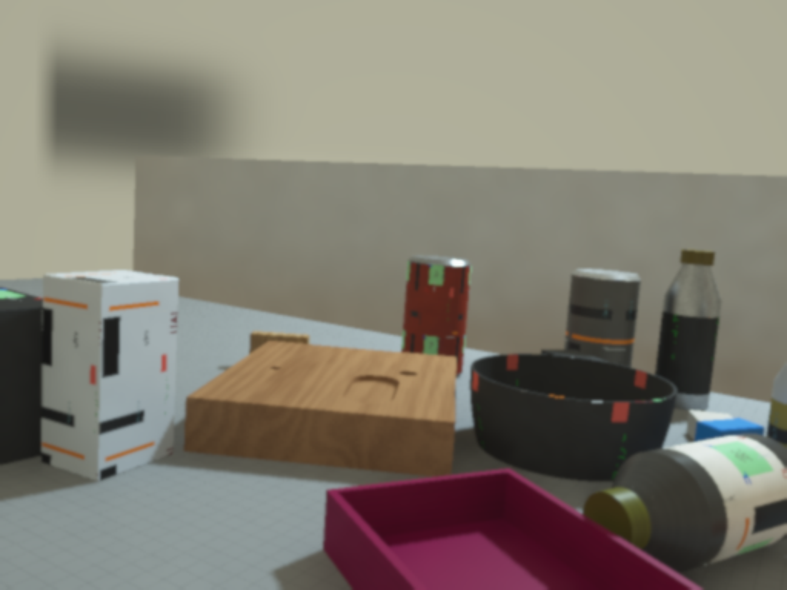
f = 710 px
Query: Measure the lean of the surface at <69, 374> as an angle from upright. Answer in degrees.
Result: 0
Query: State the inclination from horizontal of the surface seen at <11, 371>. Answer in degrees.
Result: 90
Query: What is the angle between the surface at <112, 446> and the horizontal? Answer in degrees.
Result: 90
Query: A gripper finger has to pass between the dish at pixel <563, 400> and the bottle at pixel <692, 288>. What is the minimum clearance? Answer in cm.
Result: 12.5
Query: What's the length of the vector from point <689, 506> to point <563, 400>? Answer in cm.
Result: 13.2
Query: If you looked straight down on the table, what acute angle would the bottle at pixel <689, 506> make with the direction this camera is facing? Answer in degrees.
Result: 58
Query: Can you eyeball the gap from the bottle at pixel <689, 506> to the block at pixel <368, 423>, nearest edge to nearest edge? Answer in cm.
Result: 10.9
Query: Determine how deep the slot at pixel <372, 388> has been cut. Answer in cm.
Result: 0.5
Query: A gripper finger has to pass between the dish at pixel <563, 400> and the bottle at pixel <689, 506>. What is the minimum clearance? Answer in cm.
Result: 5.1
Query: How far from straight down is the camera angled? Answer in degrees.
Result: 83
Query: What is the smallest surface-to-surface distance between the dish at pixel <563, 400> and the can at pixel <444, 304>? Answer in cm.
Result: 13.0
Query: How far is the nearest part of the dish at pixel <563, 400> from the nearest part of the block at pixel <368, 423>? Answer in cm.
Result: 1.1
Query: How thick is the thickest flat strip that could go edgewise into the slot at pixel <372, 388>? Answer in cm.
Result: 3.6
